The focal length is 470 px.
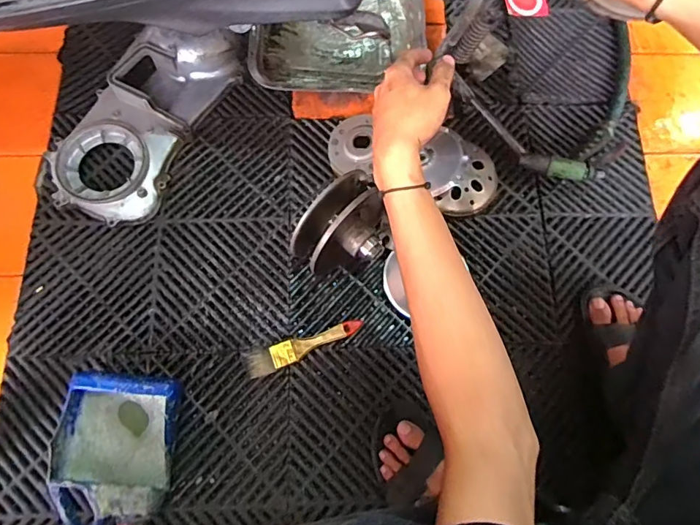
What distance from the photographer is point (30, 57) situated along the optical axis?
80.9 cm

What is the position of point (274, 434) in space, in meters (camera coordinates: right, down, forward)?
(-0.107, 0.239, 0.668)

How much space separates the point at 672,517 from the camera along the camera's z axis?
1.340 feet

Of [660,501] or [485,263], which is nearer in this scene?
[660,501]

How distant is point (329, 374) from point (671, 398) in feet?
1.35

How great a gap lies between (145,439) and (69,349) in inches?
6.67

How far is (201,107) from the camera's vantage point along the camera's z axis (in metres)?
0.76

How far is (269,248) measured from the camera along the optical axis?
0.72m

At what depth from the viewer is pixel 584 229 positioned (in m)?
0.75

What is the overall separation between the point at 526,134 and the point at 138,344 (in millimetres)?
699

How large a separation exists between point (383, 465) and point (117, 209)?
532 mm

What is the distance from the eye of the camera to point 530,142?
78.1cm

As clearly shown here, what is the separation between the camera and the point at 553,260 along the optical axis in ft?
2.42

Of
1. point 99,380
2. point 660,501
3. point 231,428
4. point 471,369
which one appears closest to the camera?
point 471,369

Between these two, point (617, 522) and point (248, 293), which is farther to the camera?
point (248, 293)

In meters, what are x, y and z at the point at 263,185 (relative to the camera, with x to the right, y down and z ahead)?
(-0.141, -0.126, 0.746)

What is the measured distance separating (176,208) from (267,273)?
17.9 cm

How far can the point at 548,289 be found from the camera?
2.384 ft

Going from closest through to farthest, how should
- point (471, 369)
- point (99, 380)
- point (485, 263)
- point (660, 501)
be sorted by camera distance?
point (471, 369) < point (660, 501) < point (99, 380) < point (485, 263)

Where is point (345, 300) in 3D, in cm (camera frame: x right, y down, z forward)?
(-0.8, 5.7, 71.7)

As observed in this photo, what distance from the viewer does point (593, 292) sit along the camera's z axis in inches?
28.35

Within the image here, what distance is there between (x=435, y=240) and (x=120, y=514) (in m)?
0.51
